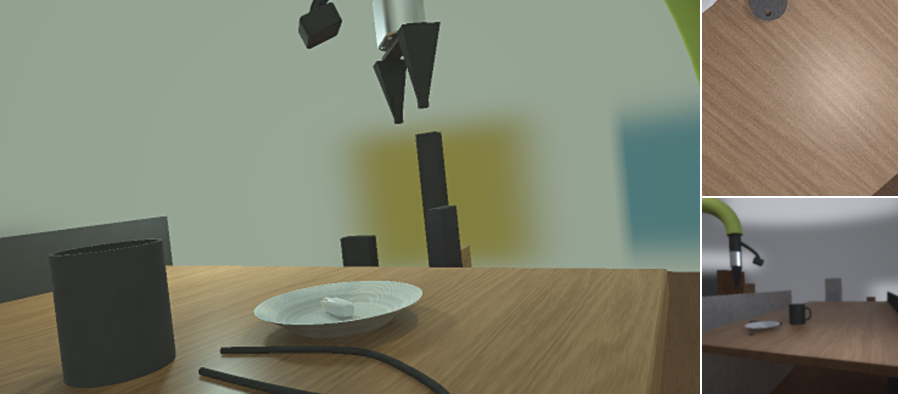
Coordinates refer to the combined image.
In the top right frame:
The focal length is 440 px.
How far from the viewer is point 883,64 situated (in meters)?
0.306

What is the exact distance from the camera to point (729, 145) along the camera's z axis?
1.028 feet

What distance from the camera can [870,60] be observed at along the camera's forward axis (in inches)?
11.99

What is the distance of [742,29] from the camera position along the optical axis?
28.7cm

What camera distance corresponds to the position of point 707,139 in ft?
1.017

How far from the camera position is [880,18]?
29.6cm

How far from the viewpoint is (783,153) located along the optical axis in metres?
0.320
